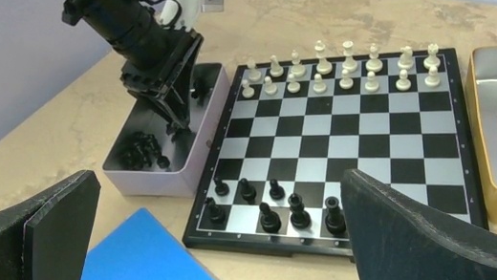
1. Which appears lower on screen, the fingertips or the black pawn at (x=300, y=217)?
The black pawn at (x=300, y=217) is lower in the frame.
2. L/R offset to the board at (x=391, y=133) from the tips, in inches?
7.2 in to the right, more or less.
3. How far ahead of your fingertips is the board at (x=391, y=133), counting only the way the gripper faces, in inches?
7.7 in.
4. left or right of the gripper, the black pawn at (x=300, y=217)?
Right, as far as I can tell.
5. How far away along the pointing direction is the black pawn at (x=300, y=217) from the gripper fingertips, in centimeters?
10.7 cm from the fingertips.
